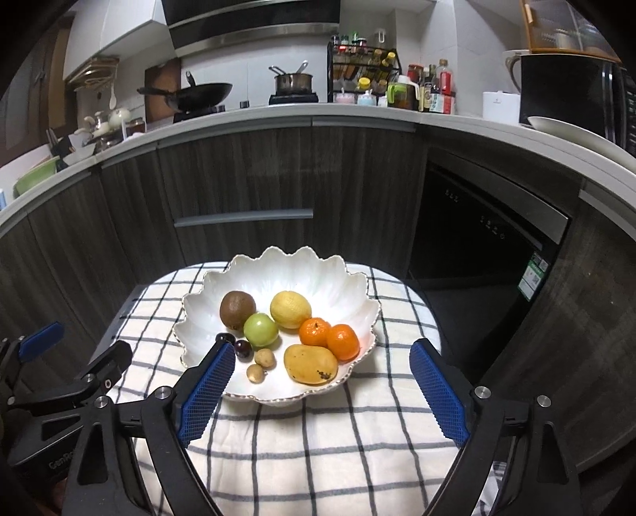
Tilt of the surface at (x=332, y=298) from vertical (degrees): 46 degrees
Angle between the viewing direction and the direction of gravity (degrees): 57 degrees
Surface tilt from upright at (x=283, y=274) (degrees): 39 degrees
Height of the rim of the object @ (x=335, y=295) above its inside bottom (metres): 0.061 m
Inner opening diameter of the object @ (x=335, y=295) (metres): 0.269 m
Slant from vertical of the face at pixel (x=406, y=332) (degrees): 90 degrees
